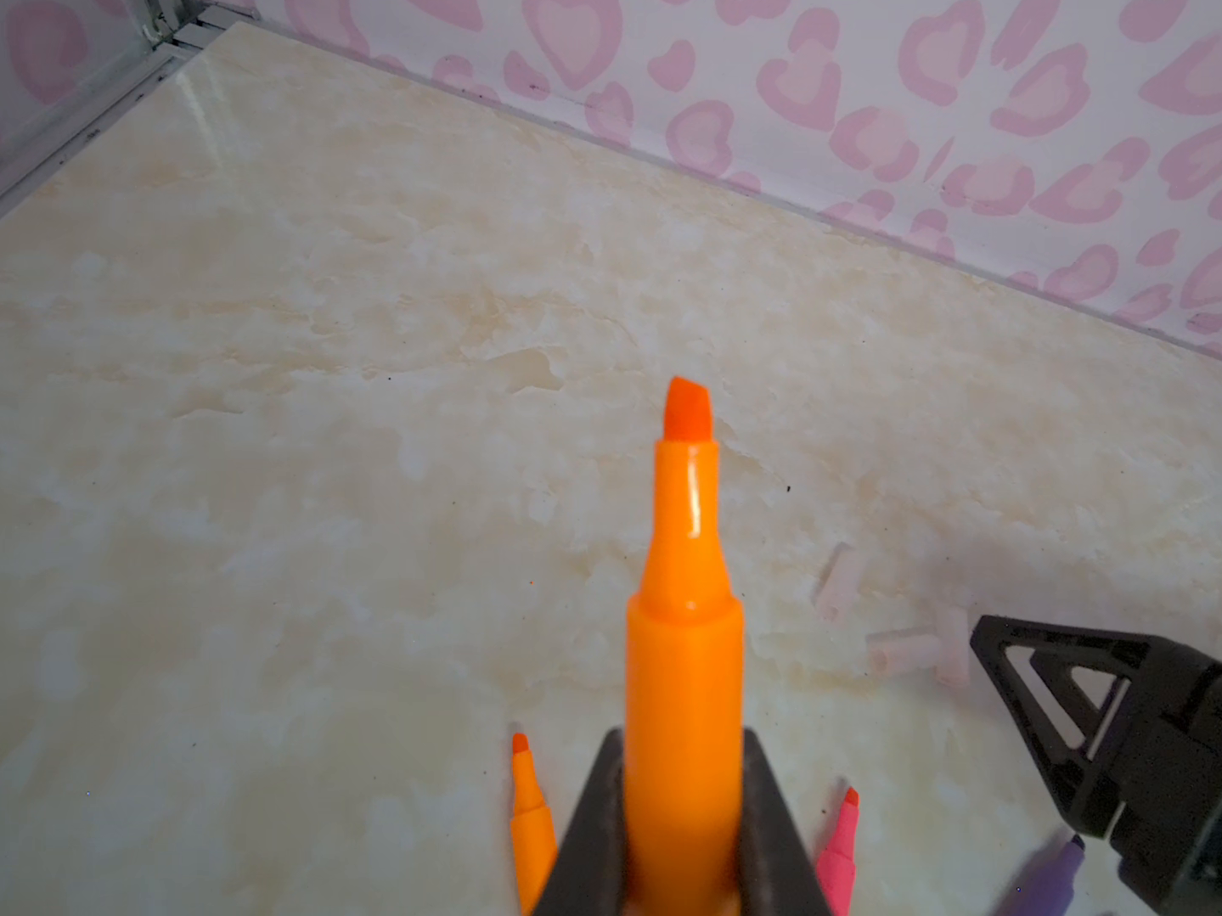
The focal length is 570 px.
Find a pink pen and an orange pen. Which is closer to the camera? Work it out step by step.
Pink pen: pixel (836, 863), depth: about 23.0 cm
Orange pen: pixel (661, 722), depth: about 6.7 cm
Depths: 6.7 < 23.0
Closer: orange pen
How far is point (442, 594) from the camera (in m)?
0.252
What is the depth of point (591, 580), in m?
0.273
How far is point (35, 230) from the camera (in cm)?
28.6
